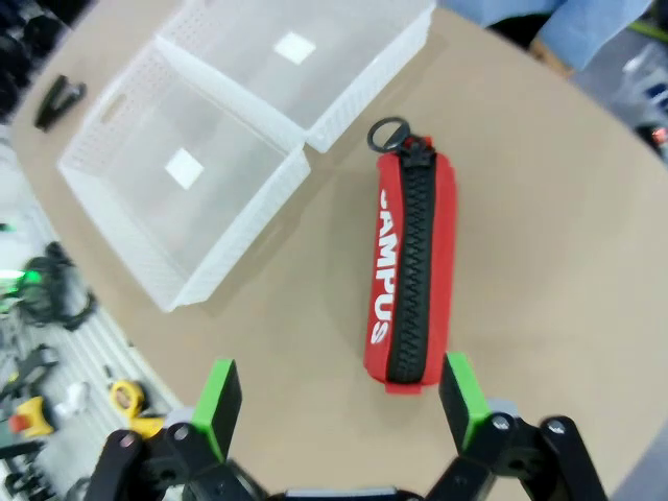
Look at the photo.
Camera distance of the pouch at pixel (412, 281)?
Roughly 27.3 centimeters.
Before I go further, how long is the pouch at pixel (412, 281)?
Roughly 22.0 centimeters.
